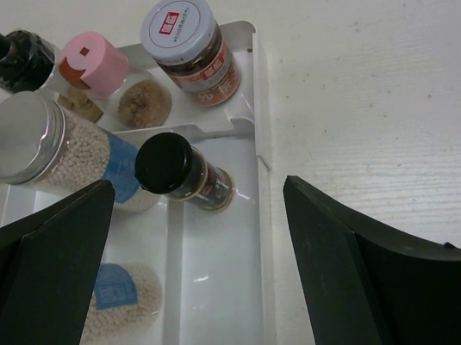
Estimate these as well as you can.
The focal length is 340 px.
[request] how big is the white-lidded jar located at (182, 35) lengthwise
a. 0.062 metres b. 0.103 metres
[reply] b
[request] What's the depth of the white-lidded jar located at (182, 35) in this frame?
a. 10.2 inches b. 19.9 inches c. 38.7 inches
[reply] a
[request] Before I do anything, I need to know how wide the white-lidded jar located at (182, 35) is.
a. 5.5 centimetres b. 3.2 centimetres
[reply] a
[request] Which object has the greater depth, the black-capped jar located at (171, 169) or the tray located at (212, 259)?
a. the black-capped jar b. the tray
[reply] b
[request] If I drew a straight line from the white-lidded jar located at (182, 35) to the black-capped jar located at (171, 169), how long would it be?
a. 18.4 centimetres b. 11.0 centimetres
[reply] b
